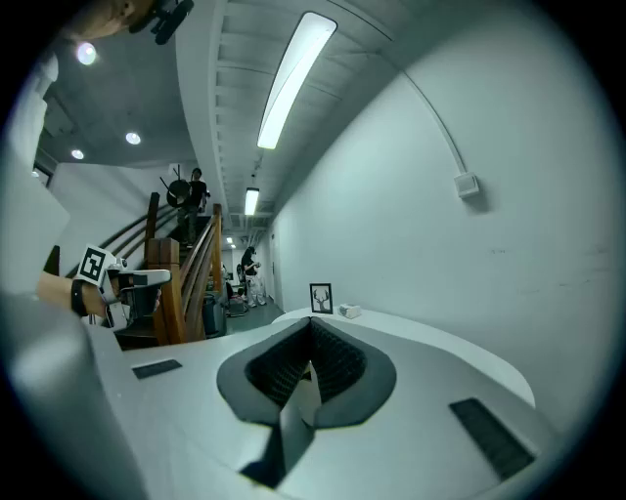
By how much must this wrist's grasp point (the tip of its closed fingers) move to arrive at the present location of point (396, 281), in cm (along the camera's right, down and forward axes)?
(47.5, 14.2, 63.8)

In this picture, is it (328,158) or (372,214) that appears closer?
(372,214)

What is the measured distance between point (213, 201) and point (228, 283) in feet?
6.49

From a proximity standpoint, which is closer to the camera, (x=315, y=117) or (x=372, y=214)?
(x=372, y=214)

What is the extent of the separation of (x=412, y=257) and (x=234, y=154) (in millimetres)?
2329

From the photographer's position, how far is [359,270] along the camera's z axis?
1015 millimetres

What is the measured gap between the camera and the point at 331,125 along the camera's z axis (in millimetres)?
1247

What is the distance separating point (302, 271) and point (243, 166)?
6.086 ft

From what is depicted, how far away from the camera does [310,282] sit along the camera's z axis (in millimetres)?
1765

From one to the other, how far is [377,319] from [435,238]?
0.51 m

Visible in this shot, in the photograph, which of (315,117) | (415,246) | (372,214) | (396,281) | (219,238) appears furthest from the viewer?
(219,238)

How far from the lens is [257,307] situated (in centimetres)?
365.5

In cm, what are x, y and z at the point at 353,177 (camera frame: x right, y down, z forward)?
(31.0, -52.6, 103.3)

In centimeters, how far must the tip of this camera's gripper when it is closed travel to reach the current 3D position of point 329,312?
90.2

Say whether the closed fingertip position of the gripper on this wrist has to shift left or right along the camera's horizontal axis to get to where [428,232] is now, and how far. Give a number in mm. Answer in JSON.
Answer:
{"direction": "right", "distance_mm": 549}

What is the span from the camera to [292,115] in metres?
1.26

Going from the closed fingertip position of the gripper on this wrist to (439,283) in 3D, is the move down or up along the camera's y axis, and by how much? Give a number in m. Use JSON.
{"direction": "down", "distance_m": 0.113}

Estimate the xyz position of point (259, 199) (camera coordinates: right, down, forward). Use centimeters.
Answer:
(-123.6, -110.3, 326.0)

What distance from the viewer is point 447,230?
50.2 cm

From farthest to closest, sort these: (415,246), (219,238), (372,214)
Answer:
(219,238), (372,214), (415,246)

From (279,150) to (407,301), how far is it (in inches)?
85.92

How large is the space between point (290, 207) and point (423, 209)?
2060 millimetres

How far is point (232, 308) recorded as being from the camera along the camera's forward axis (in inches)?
112.86

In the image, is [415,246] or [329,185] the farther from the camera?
[329,185]

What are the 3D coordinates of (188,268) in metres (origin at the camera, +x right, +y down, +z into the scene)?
(-1.098, 0.190, 1.073)

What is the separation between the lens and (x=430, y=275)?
573 millimetres

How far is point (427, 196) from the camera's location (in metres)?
0.57
